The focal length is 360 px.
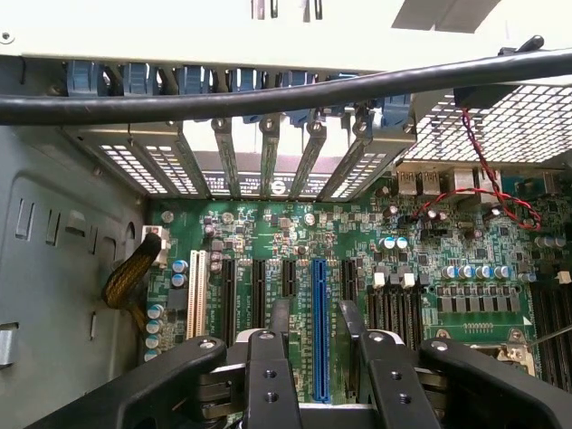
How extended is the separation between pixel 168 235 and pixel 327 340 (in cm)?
12.9

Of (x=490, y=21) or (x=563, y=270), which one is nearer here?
(x=563, y=270)

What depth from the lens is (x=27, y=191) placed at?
0.413 feet

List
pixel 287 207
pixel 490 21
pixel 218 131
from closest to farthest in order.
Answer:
1. pixel 218 131
2. pixel 287 207
3. pixel 490 21

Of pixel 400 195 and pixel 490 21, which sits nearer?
pixel 400 195

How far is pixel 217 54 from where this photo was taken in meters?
0.111

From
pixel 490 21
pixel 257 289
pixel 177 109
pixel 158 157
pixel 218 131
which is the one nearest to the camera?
pixel 177 109

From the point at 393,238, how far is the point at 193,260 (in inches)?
5.50

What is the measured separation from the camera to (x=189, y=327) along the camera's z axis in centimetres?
22.4

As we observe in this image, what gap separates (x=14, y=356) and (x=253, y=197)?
16.3 cm

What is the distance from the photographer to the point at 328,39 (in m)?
0.115

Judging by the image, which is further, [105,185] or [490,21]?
[490,21]

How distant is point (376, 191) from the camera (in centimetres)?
26.2

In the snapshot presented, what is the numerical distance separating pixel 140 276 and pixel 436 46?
163 mm

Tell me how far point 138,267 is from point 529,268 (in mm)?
270

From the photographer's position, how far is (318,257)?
251 mm

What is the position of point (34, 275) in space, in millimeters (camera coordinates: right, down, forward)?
(-93, 23, 131)

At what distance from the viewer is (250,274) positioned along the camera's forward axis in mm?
245

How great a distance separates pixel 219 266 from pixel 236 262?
0.012 metres

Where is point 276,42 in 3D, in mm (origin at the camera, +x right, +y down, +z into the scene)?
(-3, -54, 113)

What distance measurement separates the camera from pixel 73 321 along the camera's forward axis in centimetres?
15.9

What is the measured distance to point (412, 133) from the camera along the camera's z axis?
0.157m

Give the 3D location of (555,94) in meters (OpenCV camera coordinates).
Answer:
(0.107, -0.048, 0.140)
